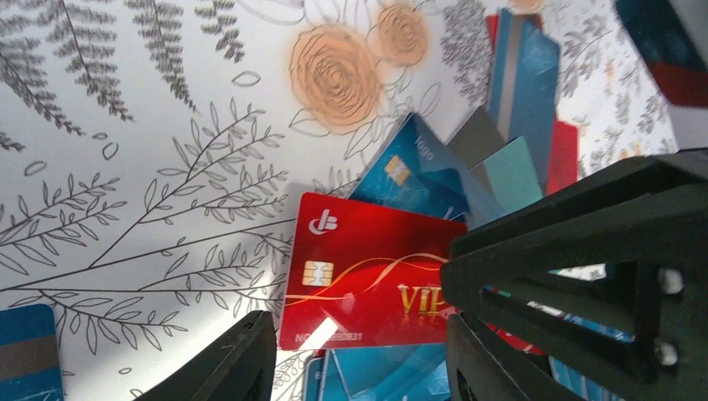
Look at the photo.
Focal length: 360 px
**Question:** The arm must reach the blue card near (30, 372), starting from the propped-up red card near (563, 142); which direction across the image is that, right or left?
**Answer:** left

**Question:** To slide the propped-up red card near (563, 142) toward the centre of the photo, which side of it should I push, right or left?
**Answer:** right

**Question:** Would the propped-up red card near (563, 142) take up less of the picture if it were relocated to the blue card near (30, 372)'s position?
**Answer:** no

**Question:** In a re-render with exponential distance fog, which would show stronger contrast, the propped-up red card near (563, 142) or the blue card near (30, 372)?
**Answer:** the blue card

**Question:** If one arm comes in from the left edge of the photo and another from the right, which arm is farther from the blue card near (30, 372), right or left?
**Answer:** right

